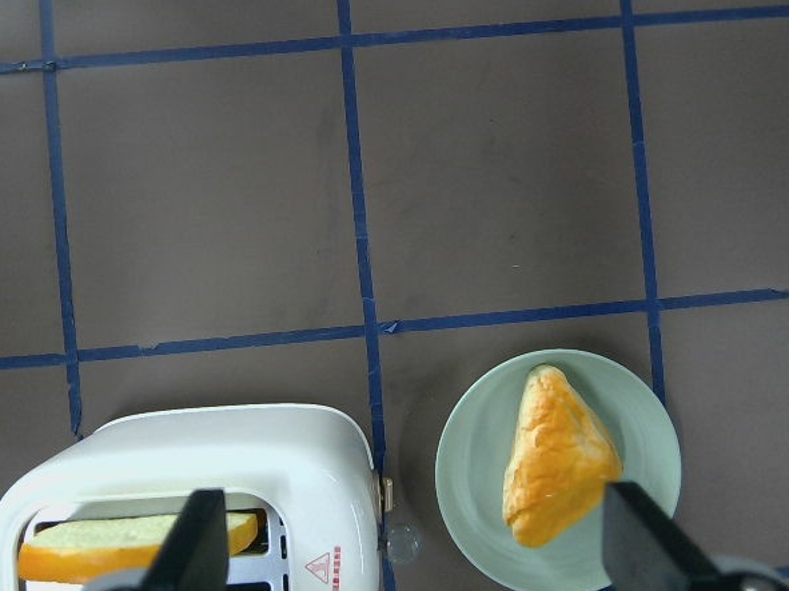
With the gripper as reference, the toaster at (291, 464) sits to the left.
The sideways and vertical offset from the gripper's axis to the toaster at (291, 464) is 55mm to the left and 69mm down.
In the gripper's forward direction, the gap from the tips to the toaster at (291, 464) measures 192mm.
